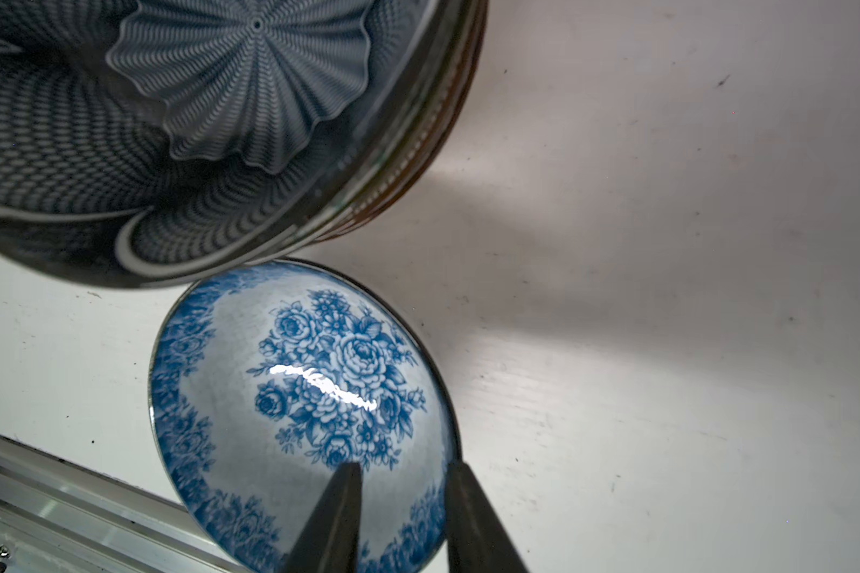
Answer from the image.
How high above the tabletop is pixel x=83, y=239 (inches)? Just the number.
4

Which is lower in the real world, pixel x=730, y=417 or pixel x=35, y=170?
pixel x=730, y=417

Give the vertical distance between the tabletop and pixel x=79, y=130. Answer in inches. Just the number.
3

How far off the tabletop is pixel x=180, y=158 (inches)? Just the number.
3

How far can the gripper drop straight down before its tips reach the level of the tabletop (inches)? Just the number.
3

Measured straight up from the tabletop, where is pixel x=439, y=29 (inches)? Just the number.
4

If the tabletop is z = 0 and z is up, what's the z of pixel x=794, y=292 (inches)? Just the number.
0

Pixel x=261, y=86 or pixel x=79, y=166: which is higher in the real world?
pixel x=79, y=166

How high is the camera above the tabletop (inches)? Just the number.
6

